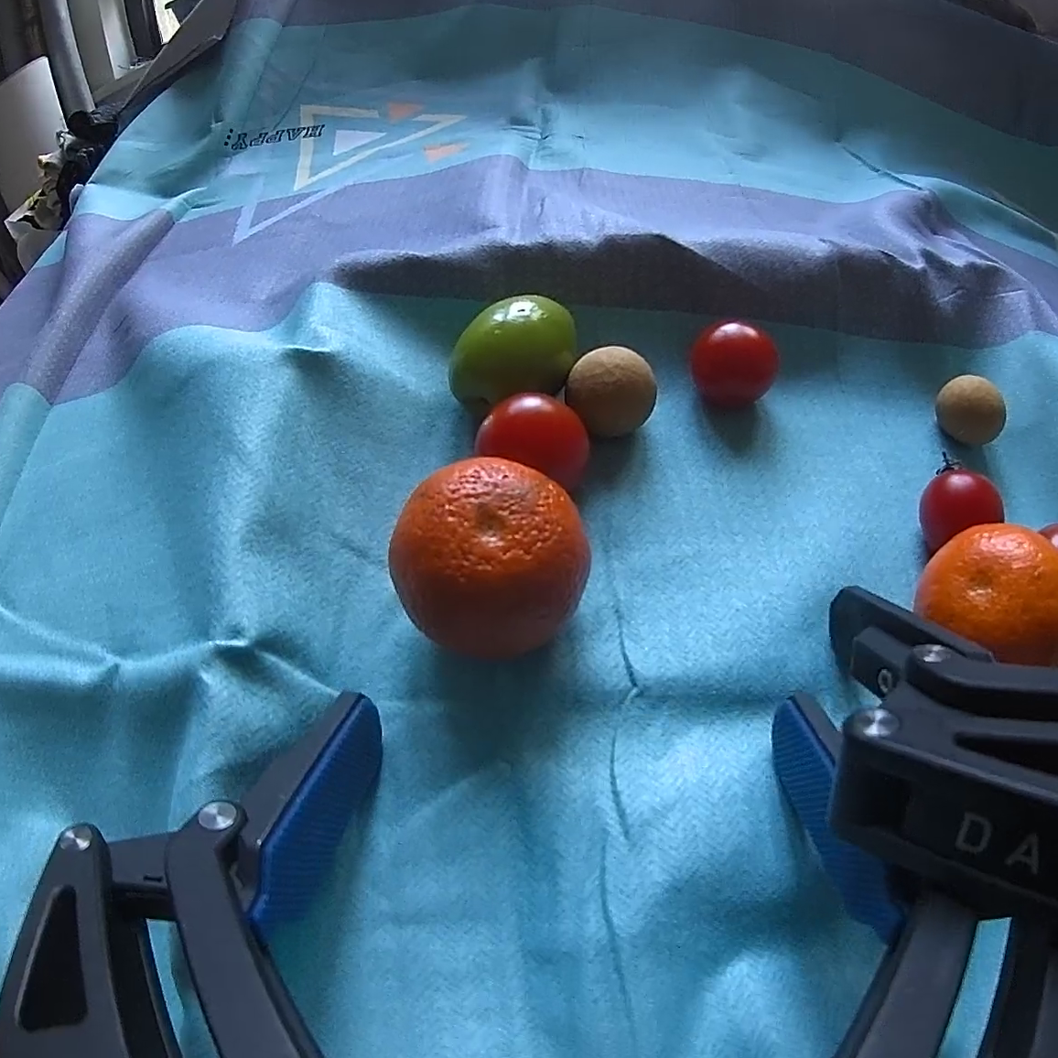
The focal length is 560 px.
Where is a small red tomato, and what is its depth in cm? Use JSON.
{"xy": [533, 429], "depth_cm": 13.3}
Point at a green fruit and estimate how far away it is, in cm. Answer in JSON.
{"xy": [517, 347], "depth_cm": 14.4}
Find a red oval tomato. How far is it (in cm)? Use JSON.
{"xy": [959, 500], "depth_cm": 13.0}
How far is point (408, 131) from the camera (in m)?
0.297
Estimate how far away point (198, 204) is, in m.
0.254
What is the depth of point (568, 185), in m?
0.244
